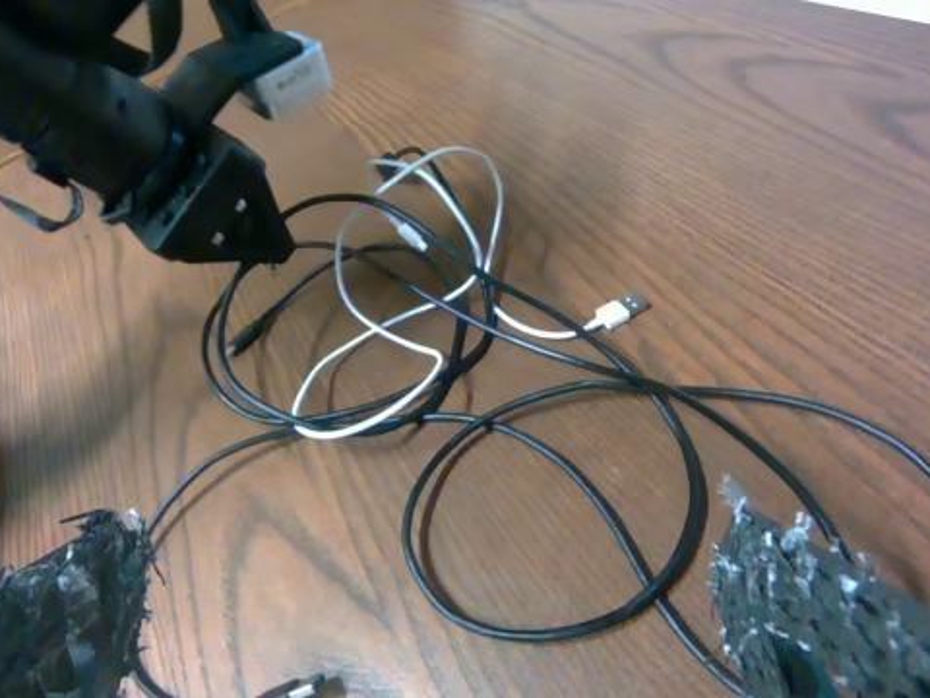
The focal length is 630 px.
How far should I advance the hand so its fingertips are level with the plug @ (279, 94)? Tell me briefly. 26.4 cm from the fingertips.
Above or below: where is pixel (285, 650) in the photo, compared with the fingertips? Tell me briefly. Pixel (285, 650) appears below the fingertips in the photo.
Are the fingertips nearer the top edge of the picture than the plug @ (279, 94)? No.
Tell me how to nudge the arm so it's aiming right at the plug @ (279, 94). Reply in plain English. 6.9 cm left and 5.5 cm up in the end effector's frame.
